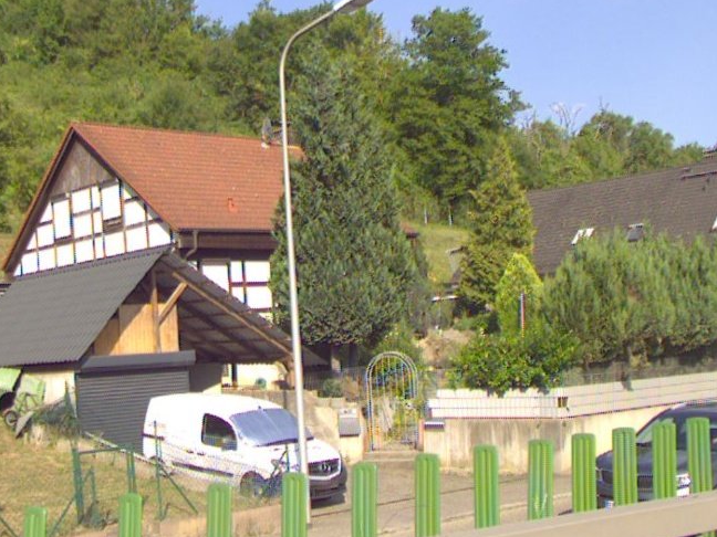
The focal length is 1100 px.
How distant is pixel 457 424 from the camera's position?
24.1 meters

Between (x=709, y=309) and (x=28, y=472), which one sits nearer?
(x=28, y=472)

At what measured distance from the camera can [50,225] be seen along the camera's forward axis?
36.0 m

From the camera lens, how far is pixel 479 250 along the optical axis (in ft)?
135

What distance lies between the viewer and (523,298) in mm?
37746

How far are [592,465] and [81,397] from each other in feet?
46.5

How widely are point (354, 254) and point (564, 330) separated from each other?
195 inches

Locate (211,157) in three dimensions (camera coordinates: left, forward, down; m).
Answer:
(4.87, 36.39, -3.54)

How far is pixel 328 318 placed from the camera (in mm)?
24880

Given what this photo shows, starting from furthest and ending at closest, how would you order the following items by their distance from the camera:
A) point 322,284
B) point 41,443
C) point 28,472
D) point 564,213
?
1. point 564,213
2. point 322,284
3. point 41,443
4. point 28,472

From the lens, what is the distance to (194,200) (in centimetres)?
3250

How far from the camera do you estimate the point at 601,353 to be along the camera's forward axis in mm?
23897

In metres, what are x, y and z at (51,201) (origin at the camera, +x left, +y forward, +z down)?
(10.26, 35.99, -2.21)

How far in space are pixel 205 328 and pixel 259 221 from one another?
22.1 ft

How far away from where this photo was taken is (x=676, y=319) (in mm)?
24883

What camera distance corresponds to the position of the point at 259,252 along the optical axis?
33.6m

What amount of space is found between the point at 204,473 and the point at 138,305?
492 cm

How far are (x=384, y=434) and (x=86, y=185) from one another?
44.9 ft

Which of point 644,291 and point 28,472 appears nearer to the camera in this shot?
point 28,472

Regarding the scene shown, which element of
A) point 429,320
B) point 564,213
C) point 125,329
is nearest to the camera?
point 125,329

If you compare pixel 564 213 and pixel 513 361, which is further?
pixel 564 213

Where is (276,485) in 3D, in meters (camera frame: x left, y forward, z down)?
(1.30, 17.17, 3.30)

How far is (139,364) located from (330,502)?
5.69 m
